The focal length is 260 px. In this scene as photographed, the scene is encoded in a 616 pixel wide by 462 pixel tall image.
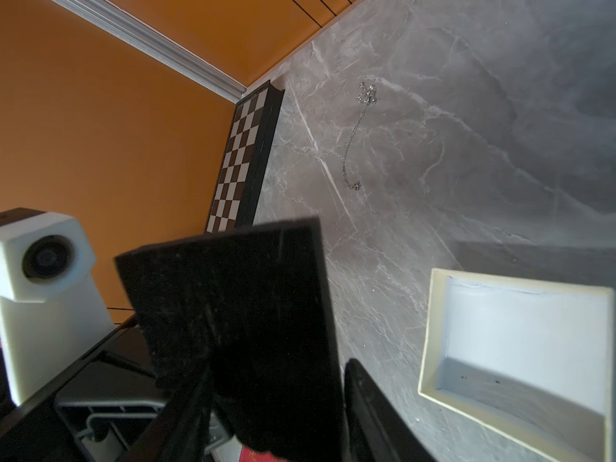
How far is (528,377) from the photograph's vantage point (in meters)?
0.186

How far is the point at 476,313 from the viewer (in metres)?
0.212

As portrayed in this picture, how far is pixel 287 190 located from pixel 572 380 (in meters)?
0.356

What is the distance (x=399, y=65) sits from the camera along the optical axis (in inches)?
12.45

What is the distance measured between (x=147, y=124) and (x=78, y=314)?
2.086ft

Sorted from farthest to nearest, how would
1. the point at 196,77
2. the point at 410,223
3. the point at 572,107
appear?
the point at 196,77 > the point at 410,223 > the point at 572,107

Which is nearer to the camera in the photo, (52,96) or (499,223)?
(499,223)

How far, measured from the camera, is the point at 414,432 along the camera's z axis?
225 millimetres

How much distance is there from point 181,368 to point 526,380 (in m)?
0.212

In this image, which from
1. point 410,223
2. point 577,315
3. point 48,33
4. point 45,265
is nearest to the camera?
point 45,265

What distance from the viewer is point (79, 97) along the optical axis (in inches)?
20.53

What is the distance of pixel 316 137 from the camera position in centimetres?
40.5

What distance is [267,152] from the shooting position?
0.502 m

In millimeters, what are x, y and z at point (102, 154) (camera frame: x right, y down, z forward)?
(-492, -170, 558)

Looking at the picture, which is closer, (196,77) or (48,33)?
(48,33)

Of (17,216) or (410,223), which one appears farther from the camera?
(410,223)

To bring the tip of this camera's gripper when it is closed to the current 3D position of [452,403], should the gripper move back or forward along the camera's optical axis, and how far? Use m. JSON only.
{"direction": "forward", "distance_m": 0.109}

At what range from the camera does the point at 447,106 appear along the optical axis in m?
0.263

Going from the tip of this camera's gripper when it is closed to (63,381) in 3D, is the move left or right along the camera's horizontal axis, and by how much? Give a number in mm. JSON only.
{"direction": "left", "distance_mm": 105}

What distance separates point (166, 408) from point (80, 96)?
0.740m

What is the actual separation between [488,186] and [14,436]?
0.312 meters

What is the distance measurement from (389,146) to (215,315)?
10.81 inches

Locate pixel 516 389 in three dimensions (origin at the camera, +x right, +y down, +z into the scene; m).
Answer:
(0.134, 0.096, 0.189)

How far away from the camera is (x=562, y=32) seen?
211 millimetres

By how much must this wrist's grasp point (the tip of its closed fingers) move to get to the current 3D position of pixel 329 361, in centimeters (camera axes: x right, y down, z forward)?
(1.7, -1.4, -1.9)

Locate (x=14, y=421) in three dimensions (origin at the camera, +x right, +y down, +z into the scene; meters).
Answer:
(-0.122, 0.074, 0.095)

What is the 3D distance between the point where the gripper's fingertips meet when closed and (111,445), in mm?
98
